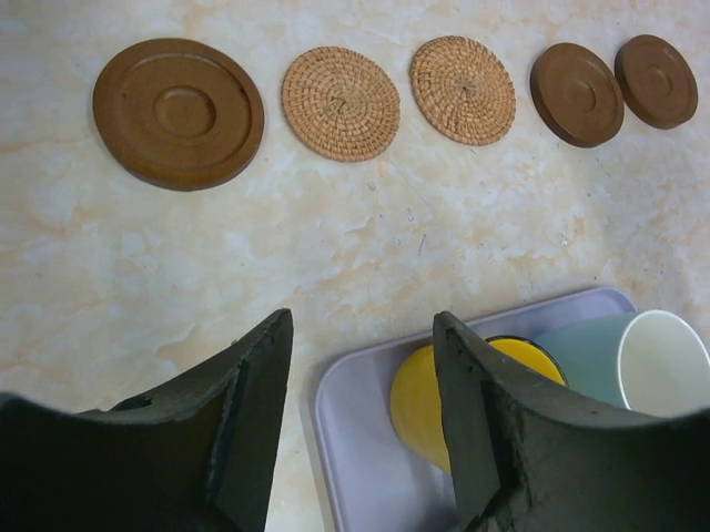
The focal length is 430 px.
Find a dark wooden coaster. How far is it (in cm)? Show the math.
Position in the image: (179, 110)
Endpoints: (94, 114), (263, 114)
Span in pixels = 263 − 94 = 169 px
True span ≈ 10.7 cm
Distance from the camera = focal length × true span ÷ span in pixels = 430 × 10.7 ÷ 169 = 27.2 cm
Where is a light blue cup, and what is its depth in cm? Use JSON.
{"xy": [635, 360], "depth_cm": 30.5}
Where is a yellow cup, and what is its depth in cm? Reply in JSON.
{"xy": [415, 401], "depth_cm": 26.2}
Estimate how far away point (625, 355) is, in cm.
30.7
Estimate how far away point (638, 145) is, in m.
0.452
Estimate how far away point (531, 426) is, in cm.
6.3
